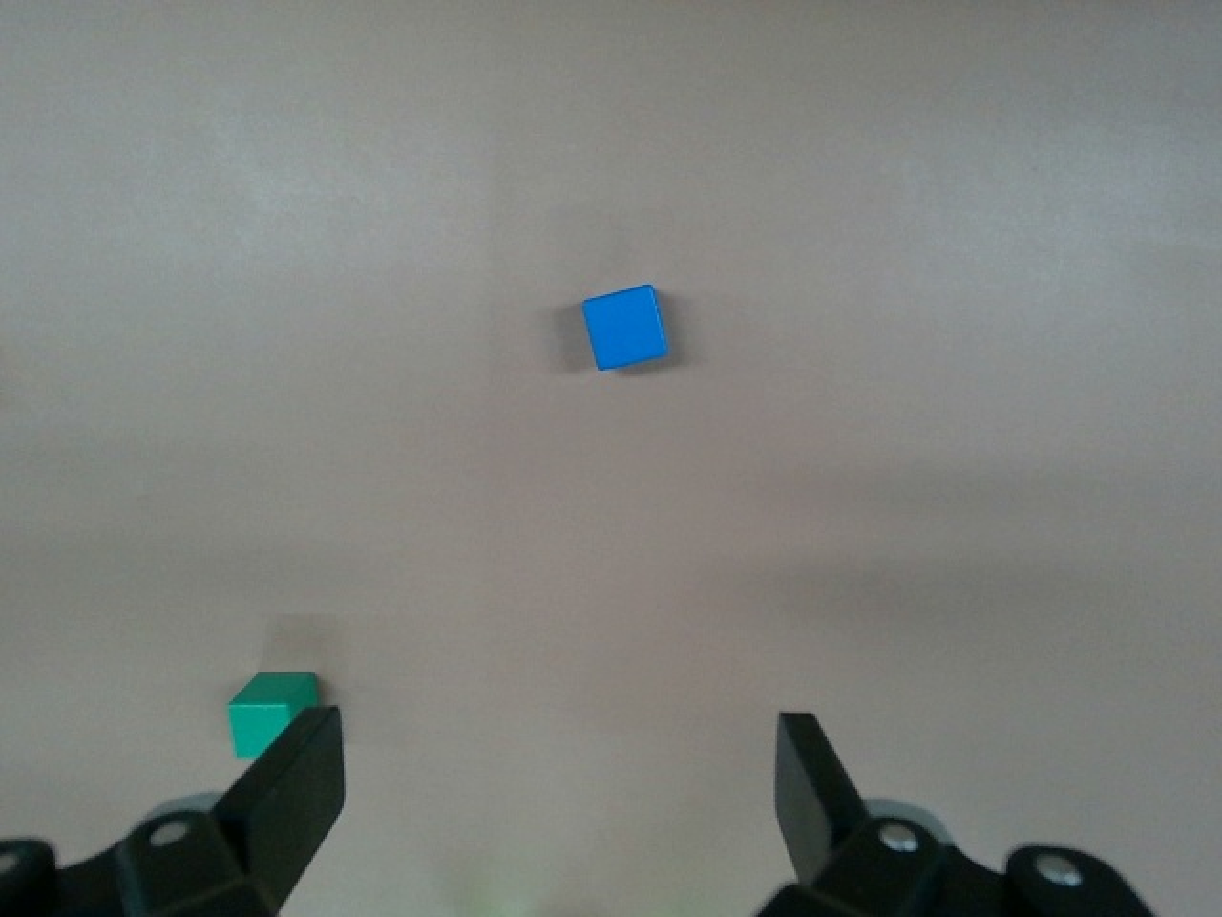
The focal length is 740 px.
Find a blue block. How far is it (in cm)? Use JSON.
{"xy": [625, 325], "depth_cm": 50.5}
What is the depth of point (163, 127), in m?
0.523
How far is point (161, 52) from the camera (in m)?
0.513
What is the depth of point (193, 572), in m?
0.597
